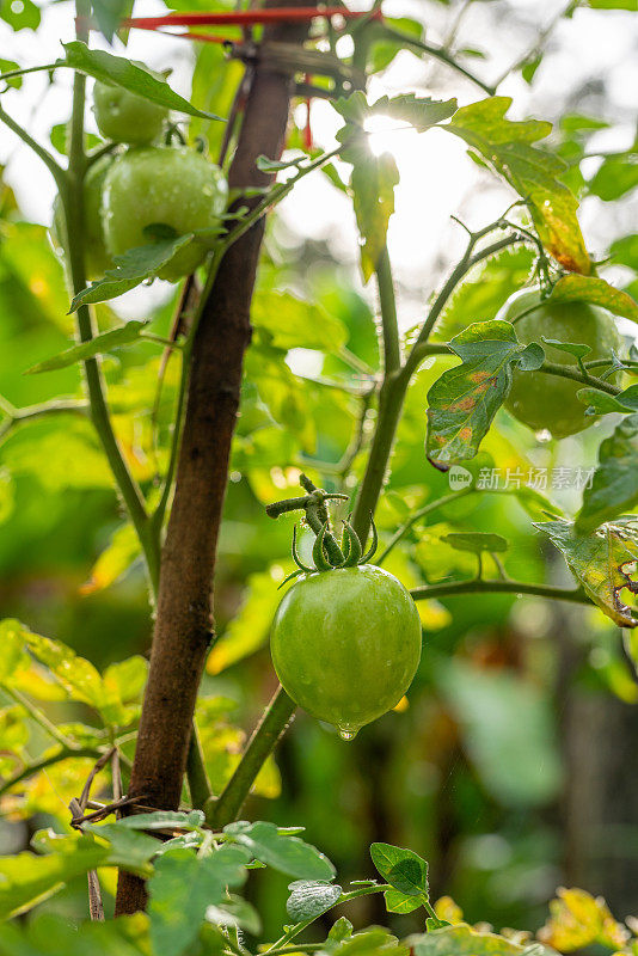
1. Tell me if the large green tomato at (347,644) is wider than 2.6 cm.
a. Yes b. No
a.
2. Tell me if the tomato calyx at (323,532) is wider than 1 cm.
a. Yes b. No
a.
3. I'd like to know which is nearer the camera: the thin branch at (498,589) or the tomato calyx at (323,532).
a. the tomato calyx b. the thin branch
a.
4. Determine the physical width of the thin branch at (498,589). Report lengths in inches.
0.2 in
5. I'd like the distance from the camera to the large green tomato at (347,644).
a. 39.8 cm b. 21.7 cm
a.
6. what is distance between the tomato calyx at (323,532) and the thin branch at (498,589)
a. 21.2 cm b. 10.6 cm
b.
